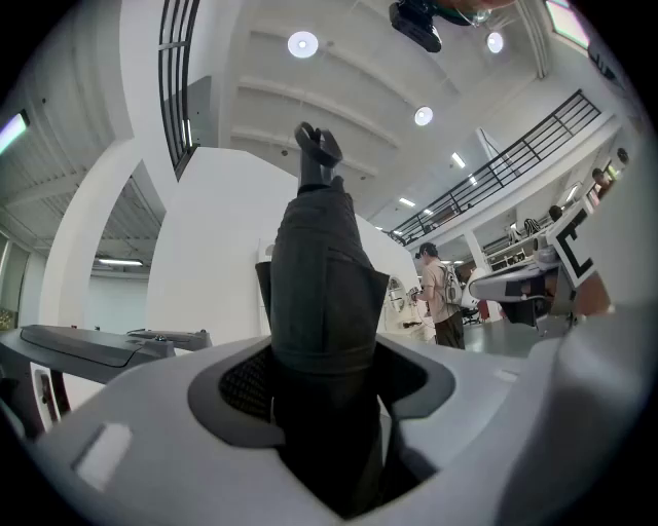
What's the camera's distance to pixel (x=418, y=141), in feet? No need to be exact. About 13 feet
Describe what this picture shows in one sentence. A fisheye view from a robot-mounted camera shows a dark, fabric-covered upright part with a claw-like tip in a bright white hall, with a person standing in the background and a railed upper level above.
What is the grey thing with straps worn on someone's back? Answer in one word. Backpack
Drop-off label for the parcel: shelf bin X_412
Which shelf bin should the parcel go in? Shelf bin X_412
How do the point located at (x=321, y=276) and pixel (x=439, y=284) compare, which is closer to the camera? The point located at (x=321, y=276)
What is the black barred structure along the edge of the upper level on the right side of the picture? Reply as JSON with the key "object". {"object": "railing"}
